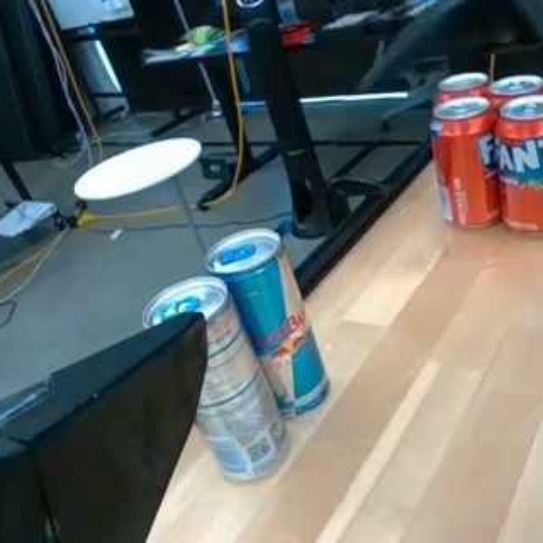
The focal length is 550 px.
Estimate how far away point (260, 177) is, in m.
3.468
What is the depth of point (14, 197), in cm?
412.8
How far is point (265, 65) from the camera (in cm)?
243.0
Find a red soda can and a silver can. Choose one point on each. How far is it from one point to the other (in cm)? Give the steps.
Red soda can: pixel (462, 85), depth ≈ 58.8 cm
Silver can: pixel (240, 421), depth ≈ 34.4 cm
Difference across the image ≈ 34.2 cm
Depth difference = 58.8 − 34.4 = 24.4 cm
Straight-line distance = √(difference across the image² + depth difference²) = √(34.2² + 24.4²) = 42.0 cm
